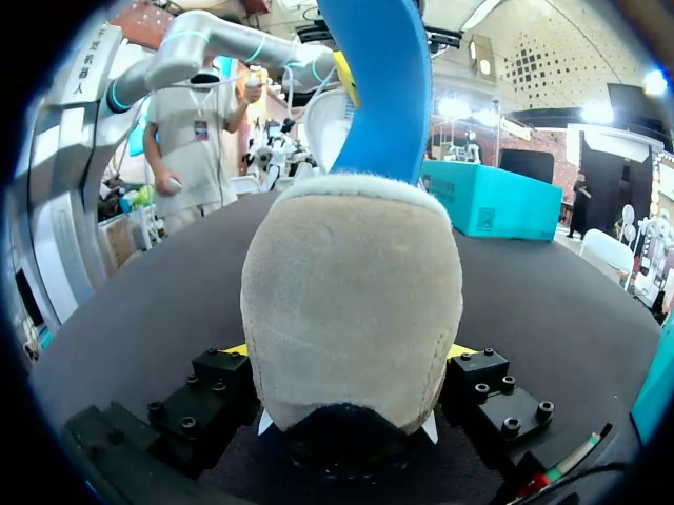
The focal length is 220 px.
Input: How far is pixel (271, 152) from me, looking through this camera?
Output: Around 280 centimetres.
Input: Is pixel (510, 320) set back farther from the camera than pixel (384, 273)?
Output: Yes.
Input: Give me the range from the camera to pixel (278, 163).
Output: Around 299 centimetres.
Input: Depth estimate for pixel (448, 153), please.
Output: Around 439 centimetres.
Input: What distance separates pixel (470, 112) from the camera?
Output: Around 456 centimetres.
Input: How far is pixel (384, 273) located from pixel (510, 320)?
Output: Around 20 centimetres.
